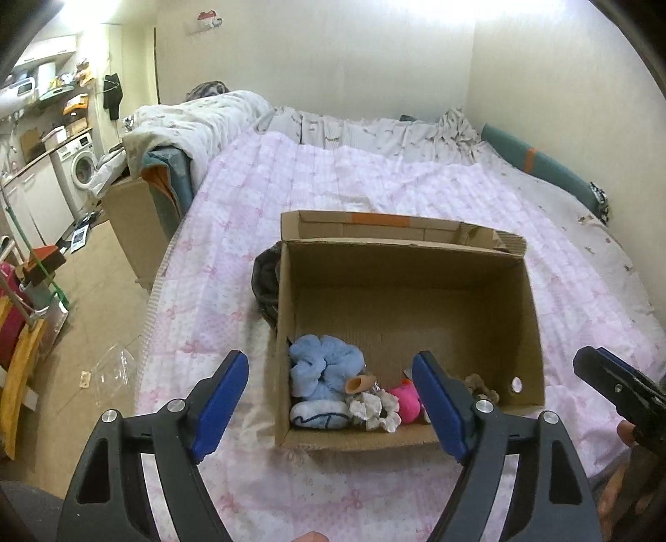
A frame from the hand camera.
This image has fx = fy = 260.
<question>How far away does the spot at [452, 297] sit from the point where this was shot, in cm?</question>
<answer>32.9 cm</answer>
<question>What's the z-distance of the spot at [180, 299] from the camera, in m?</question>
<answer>0.349 m</answer>
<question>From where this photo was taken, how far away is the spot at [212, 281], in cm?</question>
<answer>36.3 cm</answer>
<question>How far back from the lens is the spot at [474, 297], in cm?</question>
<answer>33.0 cm</answer>
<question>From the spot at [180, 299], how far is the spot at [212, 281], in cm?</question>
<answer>6.1 cm</answer>
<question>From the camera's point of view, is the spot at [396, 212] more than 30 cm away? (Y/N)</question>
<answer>Y</answer>
